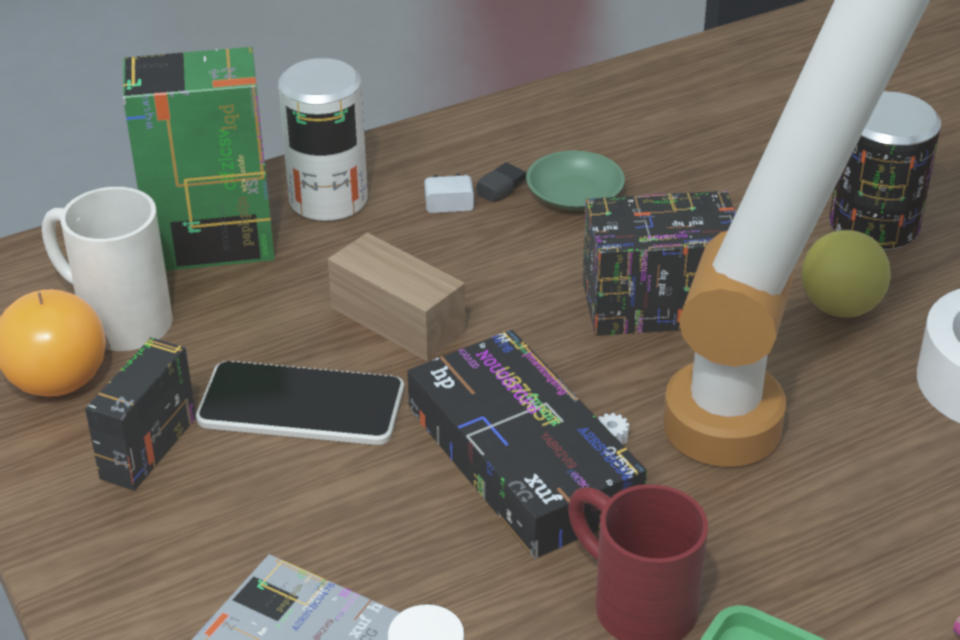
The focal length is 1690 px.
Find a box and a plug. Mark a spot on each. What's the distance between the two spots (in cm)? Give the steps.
Box: at (200, 154), depth ~ 129.0 cm
Plug: at (449, 194), depth ~ 140.4 cm
Gap across the image ~ 18.9 cm
Depth gap = 140.4 - 129.0 = 11.4 cm
Total distance = sqrt(gap across the image**2 + depth gap**2) = sqrt(18.9**2 + 11.4**2) = 22.1 cm
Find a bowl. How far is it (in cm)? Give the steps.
Position in the image: (574, 178)
Opposite edges: (527, 181), (623, 181)
Apparent span = 623 - 527 = 96 px
Physical span ~ 8.1 cm
Depth = focal length * physical span / apparent span = 1690 * 8.1 / 96 = 142.6 cm
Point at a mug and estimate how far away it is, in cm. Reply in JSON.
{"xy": [636, 581], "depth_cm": 101.8}
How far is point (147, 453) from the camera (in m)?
1.16
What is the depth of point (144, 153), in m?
1.28
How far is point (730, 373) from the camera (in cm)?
114.2
